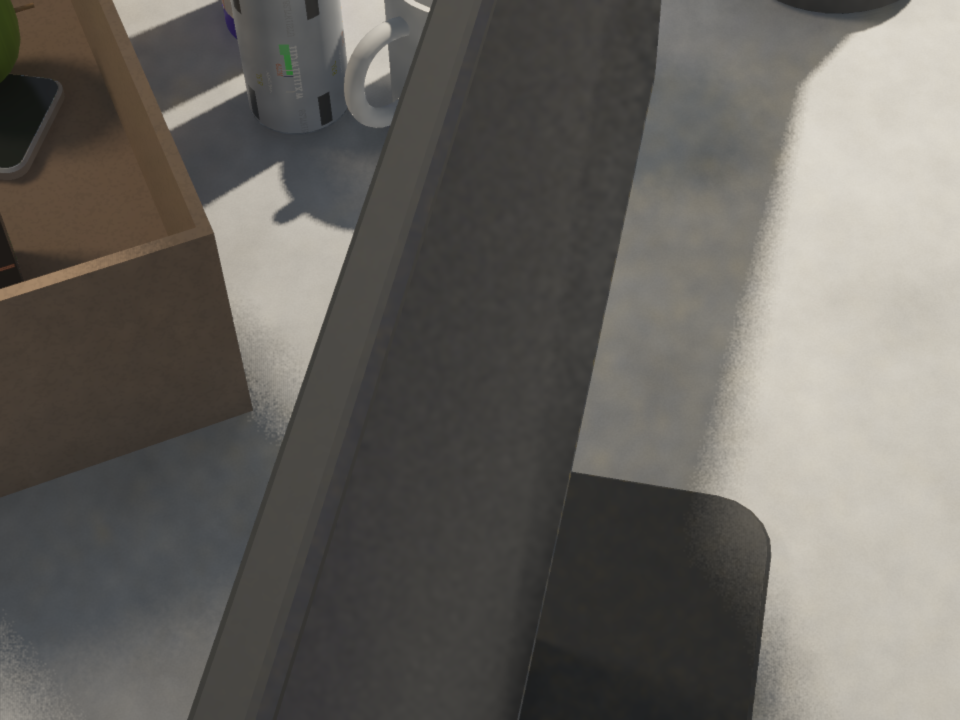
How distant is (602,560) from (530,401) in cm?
26.3

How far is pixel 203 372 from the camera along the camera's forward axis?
71.7 centimetres

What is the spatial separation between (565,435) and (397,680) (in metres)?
0.274

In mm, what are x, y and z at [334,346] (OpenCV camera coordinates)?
(-20, -2, 231)

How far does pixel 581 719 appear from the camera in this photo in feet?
2.118

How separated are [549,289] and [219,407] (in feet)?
1.077

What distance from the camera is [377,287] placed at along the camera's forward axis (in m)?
0.237

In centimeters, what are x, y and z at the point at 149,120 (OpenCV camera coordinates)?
(-13.9, -10.0, 69.8)

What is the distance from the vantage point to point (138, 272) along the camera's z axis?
655 millimetres

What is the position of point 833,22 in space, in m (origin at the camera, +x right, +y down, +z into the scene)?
(0.191, -0.183, 0.901)

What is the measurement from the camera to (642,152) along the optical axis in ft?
2.770

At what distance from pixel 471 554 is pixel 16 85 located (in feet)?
1.918

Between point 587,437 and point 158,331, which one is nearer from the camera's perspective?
point 158,331

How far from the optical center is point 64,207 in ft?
2.707

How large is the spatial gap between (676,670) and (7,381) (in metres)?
0.292

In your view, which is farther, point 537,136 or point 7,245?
point 7,245

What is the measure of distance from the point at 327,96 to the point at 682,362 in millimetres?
229

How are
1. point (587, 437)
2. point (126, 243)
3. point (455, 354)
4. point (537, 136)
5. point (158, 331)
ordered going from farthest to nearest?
point (126, 243)
point (587, 437)
point (158, 331)
point (537, 136)
point (455, 354)

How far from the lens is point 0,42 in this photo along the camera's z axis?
2.713 ft

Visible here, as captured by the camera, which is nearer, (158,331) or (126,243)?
(158,331)

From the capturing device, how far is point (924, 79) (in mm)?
872

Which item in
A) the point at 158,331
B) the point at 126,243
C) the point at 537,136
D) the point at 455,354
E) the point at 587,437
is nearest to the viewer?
the point at 455,354

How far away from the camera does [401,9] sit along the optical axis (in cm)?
79.0
